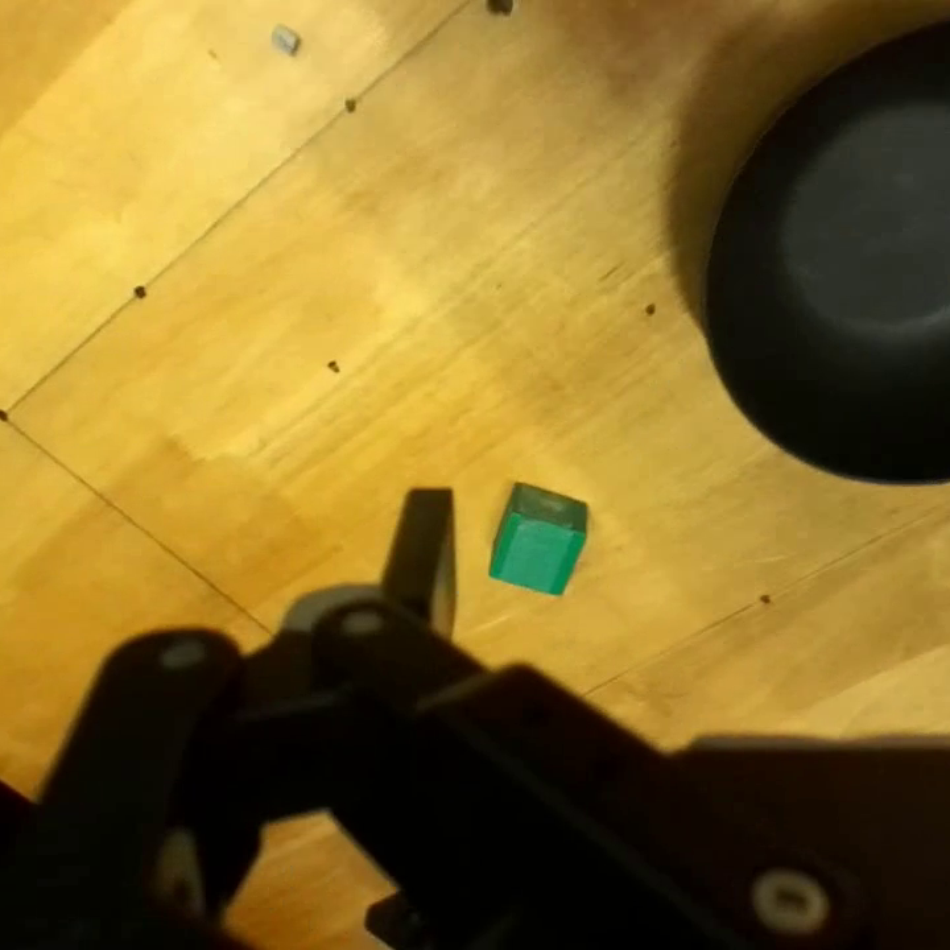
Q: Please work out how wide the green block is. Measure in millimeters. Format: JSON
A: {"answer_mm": 41}
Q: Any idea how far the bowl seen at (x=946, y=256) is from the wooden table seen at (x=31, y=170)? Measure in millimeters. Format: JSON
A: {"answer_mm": 379}
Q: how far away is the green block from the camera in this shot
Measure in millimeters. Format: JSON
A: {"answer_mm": 452}
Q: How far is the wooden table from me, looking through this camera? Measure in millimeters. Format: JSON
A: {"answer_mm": 396}
